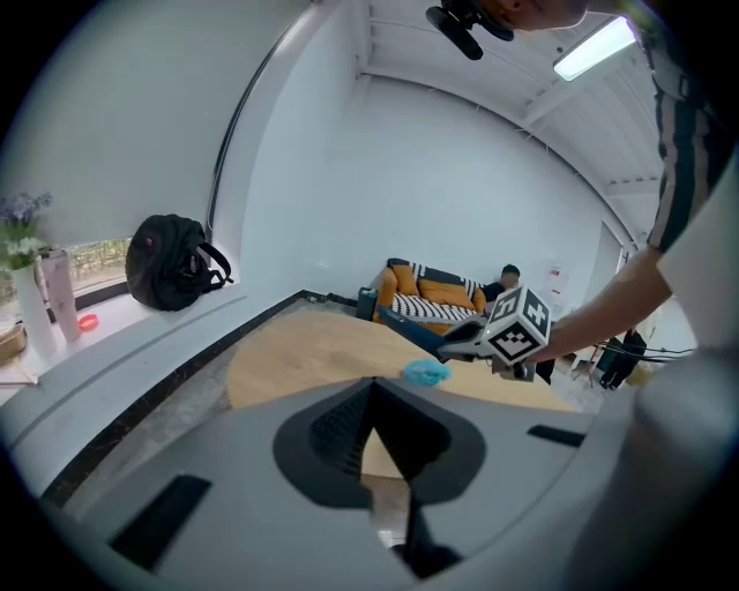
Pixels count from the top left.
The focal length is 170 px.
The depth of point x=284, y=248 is 1.21 meters.
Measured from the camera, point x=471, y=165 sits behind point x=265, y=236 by 0.47 meters.
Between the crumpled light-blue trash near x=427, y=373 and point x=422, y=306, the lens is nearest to the crumpled light-blue trash near x=427, y=373.
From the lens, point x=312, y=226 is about 1.56 meters away.
